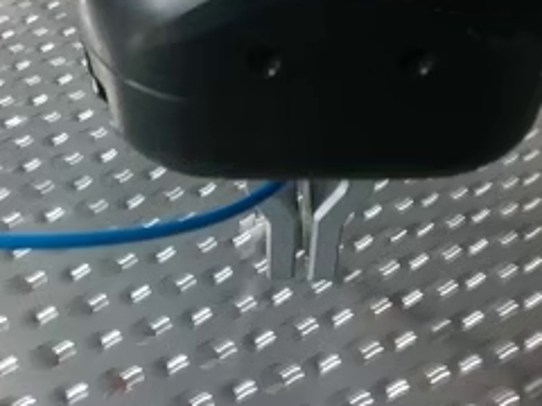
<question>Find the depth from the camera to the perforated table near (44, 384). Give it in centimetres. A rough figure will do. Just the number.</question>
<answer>18</answer>
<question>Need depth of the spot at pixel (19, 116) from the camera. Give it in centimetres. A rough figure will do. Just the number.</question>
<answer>27</answer>
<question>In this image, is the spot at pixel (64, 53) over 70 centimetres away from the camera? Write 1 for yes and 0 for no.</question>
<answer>0</answer>
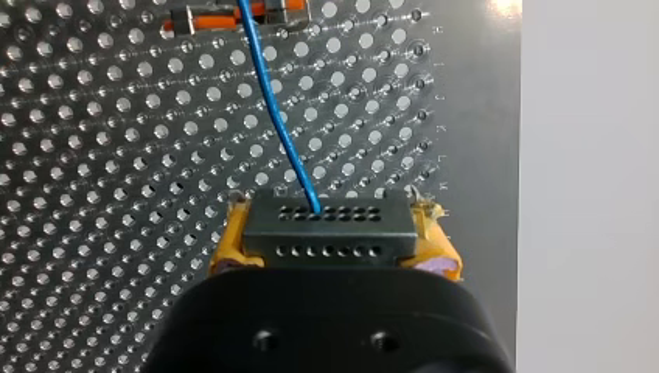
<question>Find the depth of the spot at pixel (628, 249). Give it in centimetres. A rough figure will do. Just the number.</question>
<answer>34</answer>
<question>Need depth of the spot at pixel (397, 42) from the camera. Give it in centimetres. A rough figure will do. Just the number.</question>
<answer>28</answer>
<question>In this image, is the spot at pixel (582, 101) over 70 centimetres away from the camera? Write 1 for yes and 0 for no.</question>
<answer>0</answer>
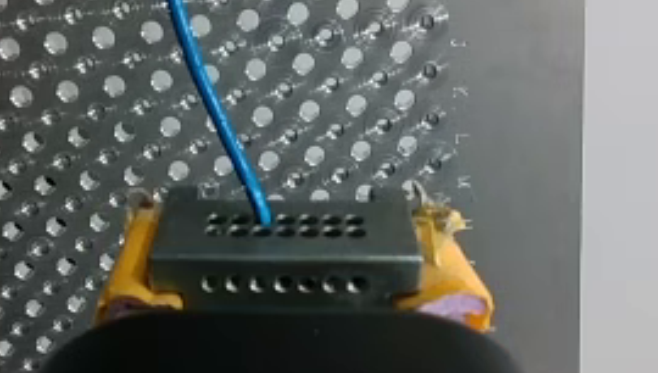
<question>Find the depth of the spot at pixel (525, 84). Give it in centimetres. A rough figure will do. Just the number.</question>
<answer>31</answer>
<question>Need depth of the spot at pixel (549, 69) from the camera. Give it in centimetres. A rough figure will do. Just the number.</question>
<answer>30</answer>
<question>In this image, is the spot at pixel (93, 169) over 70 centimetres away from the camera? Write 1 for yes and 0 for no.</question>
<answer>0</answer>
